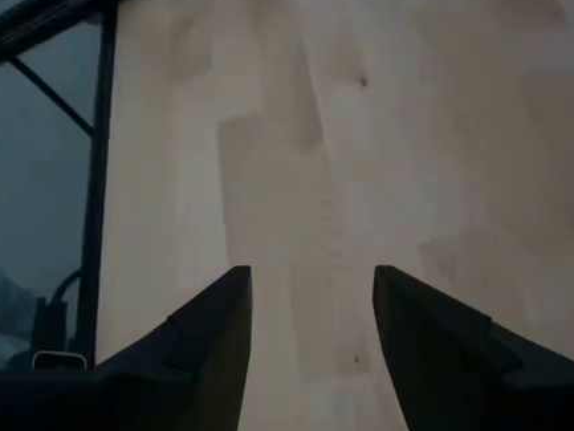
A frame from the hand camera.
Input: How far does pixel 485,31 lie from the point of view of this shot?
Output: 30.2 cm
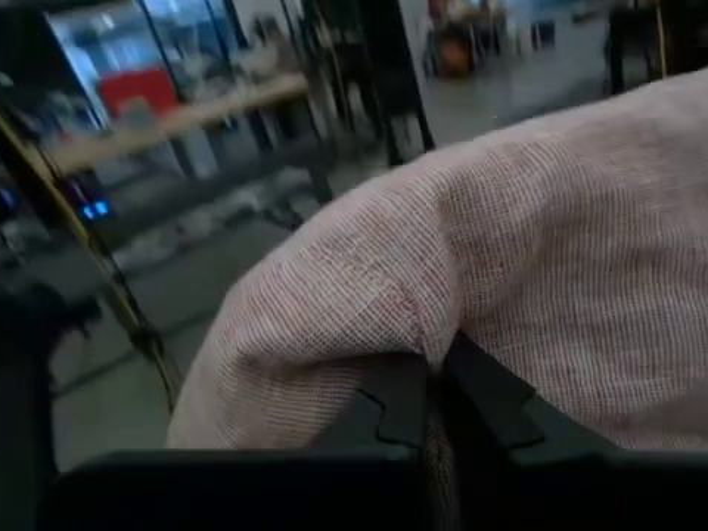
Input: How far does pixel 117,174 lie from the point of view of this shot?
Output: 212.4 cm
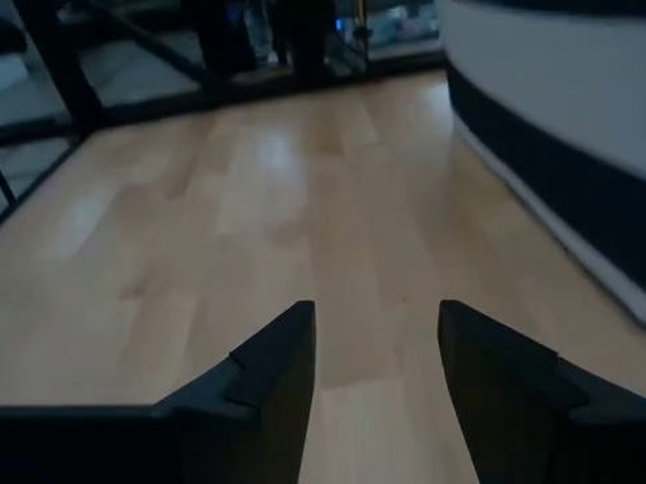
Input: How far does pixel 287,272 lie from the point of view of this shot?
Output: 33.4 cm
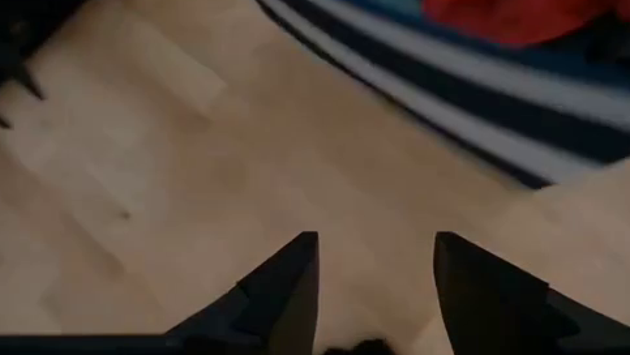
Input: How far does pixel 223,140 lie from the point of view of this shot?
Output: 46.7 cm
